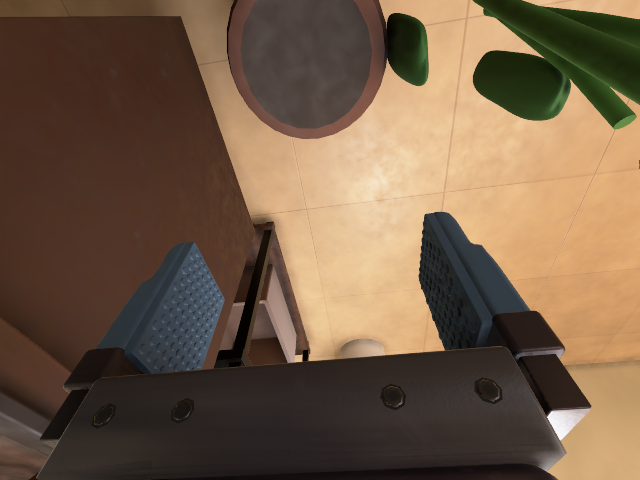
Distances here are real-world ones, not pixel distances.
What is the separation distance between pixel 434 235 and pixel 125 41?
534 millimetres

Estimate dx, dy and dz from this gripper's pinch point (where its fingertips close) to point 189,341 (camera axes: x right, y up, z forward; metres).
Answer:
(-0.047, -0.029, -0.020)

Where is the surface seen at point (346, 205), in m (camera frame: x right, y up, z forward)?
(0.098, 0.128, 1.078)

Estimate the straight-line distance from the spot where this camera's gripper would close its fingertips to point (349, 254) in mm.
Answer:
1101

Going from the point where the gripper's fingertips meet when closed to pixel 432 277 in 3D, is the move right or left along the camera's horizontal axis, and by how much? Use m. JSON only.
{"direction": "right", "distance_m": 0.047}

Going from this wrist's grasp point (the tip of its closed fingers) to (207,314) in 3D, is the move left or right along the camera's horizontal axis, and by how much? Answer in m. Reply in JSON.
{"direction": "left", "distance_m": 0.046}

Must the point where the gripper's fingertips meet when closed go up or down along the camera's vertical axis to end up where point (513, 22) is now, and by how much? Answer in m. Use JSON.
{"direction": "up", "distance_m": 0.215}

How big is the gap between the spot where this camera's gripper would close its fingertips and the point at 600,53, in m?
0.218

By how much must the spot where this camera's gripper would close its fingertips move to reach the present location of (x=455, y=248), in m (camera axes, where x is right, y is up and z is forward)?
(0.048, 0.007, -0.035)

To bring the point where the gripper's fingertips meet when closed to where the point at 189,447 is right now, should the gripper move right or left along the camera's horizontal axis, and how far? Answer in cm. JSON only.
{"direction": "left", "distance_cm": 2.1}

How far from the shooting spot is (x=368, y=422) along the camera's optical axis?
0.054 meters

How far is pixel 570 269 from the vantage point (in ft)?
4.173

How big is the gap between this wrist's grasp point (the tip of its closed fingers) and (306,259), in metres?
1.114

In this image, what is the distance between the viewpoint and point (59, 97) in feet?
1.012

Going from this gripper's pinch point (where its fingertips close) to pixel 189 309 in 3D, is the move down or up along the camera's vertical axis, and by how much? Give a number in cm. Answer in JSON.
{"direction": "down", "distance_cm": 1.7}

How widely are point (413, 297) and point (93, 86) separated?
134.0cm

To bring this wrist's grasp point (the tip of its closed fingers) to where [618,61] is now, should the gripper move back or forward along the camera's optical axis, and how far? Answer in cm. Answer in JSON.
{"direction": "forward", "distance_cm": 3.4}

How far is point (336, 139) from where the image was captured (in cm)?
92.9

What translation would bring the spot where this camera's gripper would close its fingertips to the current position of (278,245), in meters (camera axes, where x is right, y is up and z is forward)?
(-0.158, -0.012, 1.001)

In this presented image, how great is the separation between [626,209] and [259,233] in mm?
1371
